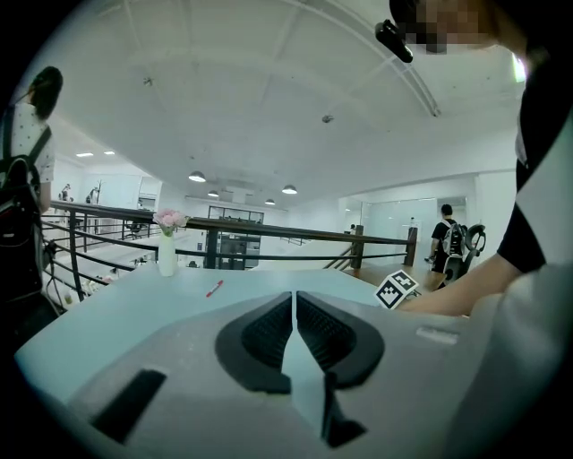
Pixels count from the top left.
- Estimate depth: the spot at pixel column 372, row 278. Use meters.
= 1.04
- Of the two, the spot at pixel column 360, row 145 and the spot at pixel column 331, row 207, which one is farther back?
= spot at pixel column 331, row 207
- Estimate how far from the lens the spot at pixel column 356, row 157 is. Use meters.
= 3.51
